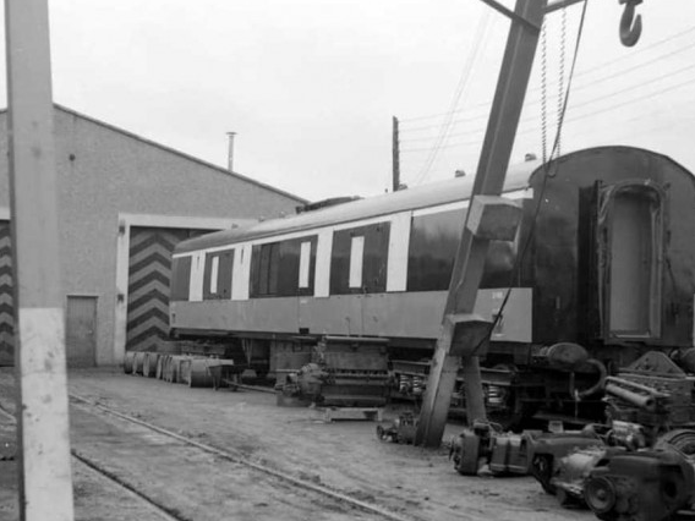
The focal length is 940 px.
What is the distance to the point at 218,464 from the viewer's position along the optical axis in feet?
30.6

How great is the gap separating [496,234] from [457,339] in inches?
50.3

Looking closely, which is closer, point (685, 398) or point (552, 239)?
point (685, 398)

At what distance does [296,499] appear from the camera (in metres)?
7.64

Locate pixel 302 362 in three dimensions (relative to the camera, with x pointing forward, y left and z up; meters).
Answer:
(17.01, 0.81, -1.85)

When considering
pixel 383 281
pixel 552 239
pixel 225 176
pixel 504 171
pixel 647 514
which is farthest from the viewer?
pixel 225 176

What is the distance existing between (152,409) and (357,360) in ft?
11.3

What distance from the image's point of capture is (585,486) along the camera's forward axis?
7.29 m

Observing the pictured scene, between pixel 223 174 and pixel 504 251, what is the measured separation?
58.4 feet

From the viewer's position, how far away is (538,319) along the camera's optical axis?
39.7 ft

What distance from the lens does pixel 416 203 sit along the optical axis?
47.7ft

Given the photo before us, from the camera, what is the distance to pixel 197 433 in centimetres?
1188

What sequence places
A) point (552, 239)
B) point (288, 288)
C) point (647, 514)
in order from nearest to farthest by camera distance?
point (647, 514) → point (552, 239) → point (288, 288)

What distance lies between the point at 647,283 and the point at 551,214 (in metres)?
1.71

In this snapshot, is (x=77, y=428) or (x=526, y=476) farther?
(x=77, y=428)

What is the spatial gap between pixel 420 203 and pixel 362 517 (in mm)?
8014

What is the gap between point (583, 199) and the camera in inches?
496

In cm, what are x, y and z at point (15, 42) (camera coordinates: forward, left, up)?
(440, 155, 102)

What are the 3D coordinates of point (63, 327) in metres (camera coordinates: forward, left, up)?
(4.31, 1.31, -0.31)

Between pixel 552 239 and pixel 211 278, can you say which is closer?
pixel 552 239

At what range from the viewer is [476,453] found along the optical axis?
9003 millimetres

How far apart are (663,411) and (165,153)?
891 inches

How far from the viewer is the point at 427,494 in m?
8.08
